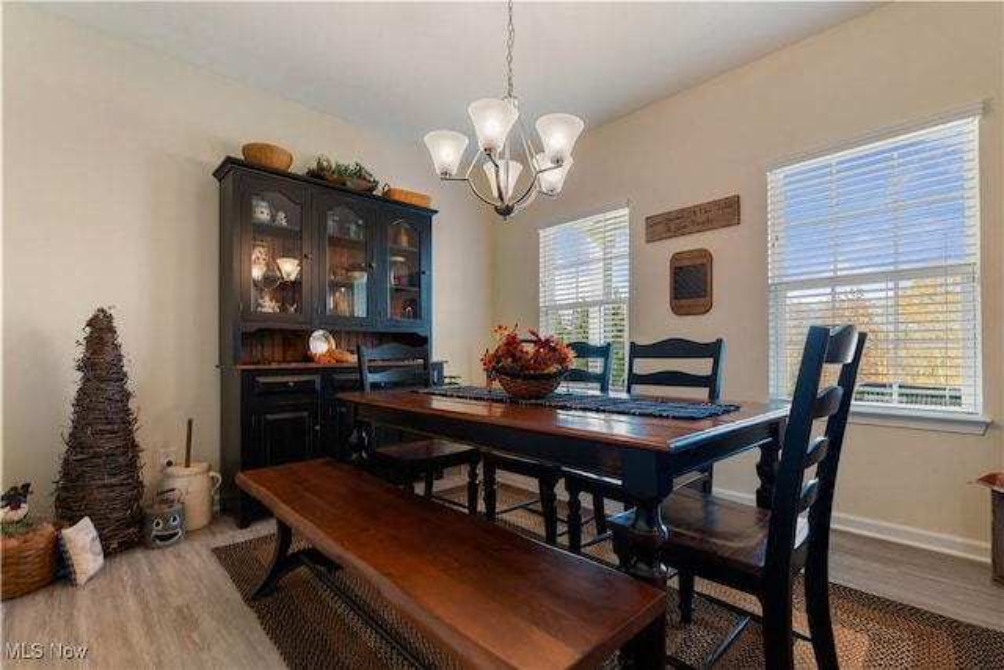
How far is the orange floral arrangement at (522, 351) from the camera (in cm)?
186.2
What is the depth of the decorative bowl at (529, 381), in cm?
185.1
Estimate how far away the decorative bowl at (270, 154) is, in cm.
288.7
